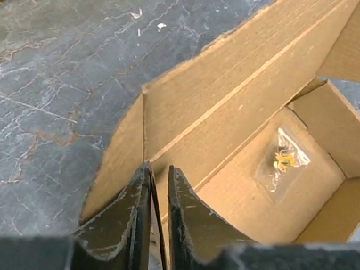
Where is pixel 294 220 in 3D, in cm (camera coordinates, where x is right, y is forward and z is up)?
(9.6, 29.8, -7.2)

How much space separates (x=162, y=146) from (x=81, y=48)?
7.60 inches

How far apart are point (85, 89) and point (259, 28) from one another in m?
0.190

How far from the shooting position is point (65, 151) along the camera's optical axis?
0.261 metres

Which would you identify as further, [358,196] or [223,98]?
[358,196]

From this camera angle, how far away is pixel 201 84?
0.117 meters

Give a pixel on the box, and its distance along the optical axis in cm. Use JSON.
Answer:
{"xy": [257, 96], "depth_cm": 18.3}

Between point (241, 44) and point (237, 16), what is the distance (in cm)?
25.3

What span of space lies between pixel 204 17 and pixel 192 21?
0.014 metres

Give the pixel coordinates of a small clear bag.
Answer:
(282, 160)

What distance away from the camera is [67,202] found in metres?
0.250

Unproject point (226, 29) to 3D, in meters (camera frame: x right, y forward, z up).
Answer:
(0.046, 0.344, 0.103)

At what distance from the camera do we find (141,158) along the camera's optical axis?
124 millimetres

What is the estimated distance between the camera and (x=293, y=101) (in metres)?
0.318

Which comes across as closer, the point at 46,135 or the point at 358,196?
the point at 46,135

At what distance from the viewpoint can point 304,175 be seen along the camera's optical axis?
12.30 inches

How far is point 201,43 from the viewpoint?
33.0 centimetres

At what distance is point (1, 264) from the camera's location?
0.104 feet

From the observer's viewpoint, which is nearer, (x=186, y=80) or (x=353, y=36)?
(x=186, y=80)
